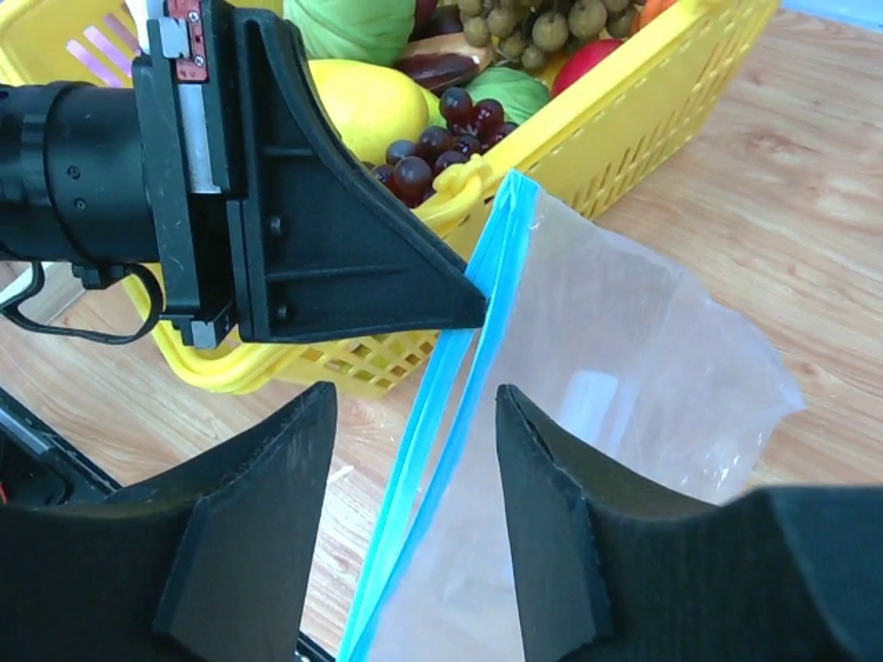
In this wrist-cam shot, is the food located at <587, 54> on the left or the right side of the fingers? Right
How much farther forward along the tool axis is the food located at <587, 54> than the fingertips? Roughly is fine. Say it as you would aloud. Thirty-two centimetres
